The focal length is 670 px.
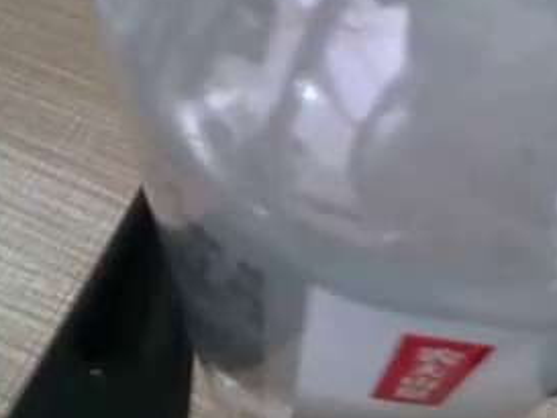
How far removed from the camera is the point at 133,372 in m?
0.079

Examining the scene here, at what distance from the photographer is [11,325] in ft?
0.594

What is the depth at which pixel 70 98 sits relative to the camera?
218 millimetres

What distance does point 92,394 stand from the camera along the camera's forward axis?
0.251 feet

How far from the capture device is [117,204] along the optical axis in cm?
20.1
